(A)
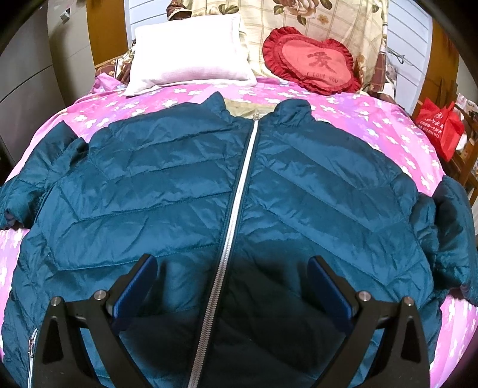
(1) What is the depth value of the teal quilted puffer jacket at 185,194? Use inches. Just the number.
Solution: 6.8
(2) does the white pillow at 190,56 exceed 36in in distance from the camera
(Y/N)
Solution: N
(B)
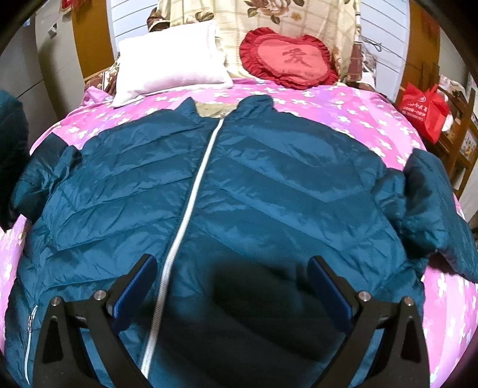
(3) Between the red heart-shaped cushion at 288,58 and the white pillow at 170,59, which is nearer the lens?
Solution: white pillow
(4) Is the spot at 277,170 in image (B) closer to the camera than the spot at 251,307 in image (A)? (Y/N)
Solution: N
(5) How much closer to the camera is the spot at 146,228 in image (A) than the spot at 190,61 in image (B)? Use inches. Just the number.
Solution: 12.7
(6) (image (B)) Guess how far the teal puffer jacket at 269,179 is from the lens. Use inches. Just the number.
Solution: 8.1
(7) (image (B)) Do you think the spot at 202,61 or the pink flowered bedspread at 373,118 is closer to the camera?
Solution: pink flowered bedspread at 373,118
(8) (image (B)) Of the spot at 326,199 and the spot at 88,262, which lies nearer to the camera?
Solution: spot at 88,262
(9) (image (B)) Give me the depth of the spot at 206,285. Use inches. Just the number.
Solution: 5.1
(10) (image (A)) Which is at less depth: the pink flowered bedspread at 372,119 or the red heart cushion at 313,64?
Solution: pink flowered bedspread
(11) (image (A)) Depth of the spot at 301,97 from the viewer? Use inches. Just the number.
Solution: 16.0
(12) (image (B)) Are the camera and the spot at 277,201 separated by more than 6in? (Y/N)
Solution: Y
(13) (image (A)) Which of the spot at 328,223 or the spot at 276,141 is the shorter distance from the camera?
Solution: spot at 328,223
